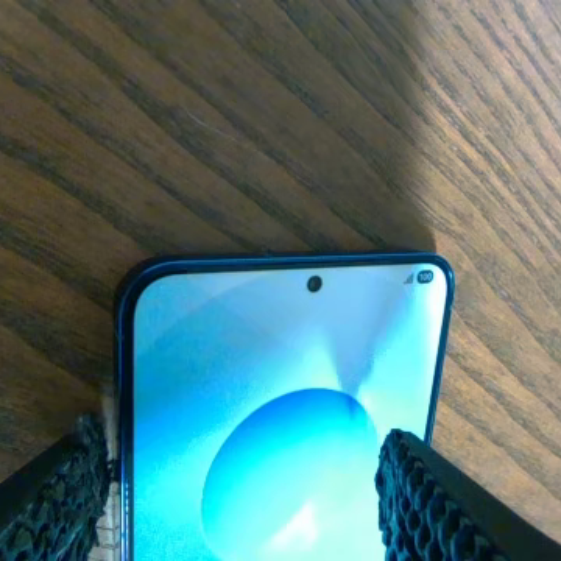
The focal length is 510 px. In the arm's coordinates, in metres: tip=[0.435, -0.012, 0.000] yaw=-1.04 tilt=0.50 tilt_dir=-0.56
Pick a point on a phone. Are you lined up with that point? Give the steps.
Phone: pixel (282, 359)
Going straight down, the gripper lands at: (221, 442)
Offset right in the image ~ 0.013 m
Offset up in the image ~ 0.016 m
Image right, in the arm's axes = (cos(yaw), sin(yaw)) = (cos(-1.04), sin(-1.04)) = (0.506, -0.862)
Image up, in the arm's axes = (-sin(yaw), cos(yaw)) = (0.862, 0.506)
Move = offset right * image right + offset up * image up = 0.013 * (0.506, -0.862) + 0.016 * (0.862, 0.506) = (0.020, -0.003) m
New position = tip + move = (0.435, -0.012) + (0.020, -0.003) = (0.455, -0.015) m
Length of the move = sqrt(0.020**2 + (-0.003)**2) = 0.02022 m
Lined up (within 0.02 m)? 0.02022 >= 0.02, so no
